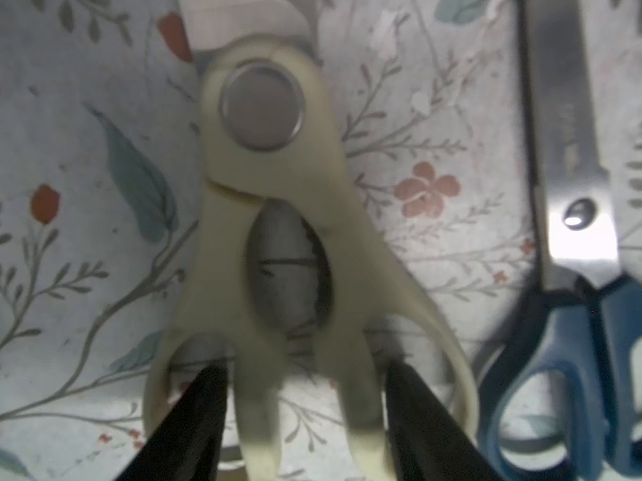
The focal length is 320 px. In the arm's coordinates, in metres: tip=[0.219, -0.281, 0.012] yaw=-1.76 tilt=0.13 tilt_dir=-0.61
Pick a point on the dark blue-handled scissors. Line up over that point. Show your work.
Dark blue-handled scissors: pixel (601, 360)
Going straight down, the gripper lands at: (302, 379)
Gap right in the image ≈ 0.078 m
Gap up in the image ≈ 0.012 m
Image right, in the arm's axes = (cos(yaw), sin(yaw)) = (cos(-1.76), sin(-1.76)) = (-0.188, -0.982)
Image up, in the arm's axes = (-sin(yaw), cos(yaw)) = (0.982, -0.188)
Move = gap right · image right + gap up · image up = 0.078 · (-0.188, -0.982) + 0.012 · (0.982, -0.188) = (-0.003, -0.079) m
Target = tip + move = (0.219, -0.281) + (-0.003, -0.079) = (0.216, -0.360) m
Length of the move = √((-0.003)² + (-0.079)²) = 0.079 m
Lined up already (within 0.02 m)? 0.079 ≥ 0.02, so no
